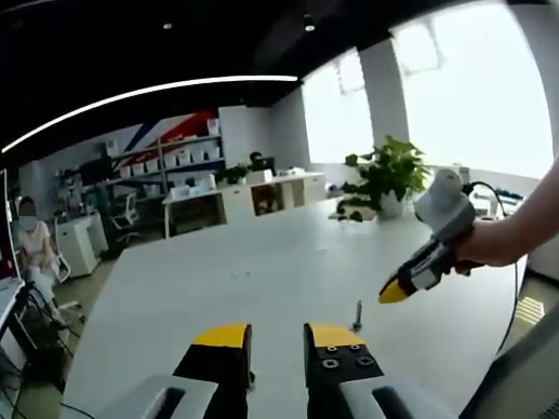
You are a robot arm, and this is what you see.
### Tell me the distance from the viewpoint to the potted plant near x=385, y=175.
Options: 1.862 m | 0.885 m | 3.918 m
0.885 m

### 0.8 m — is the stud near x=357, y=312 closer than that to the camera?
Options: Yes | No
Yes

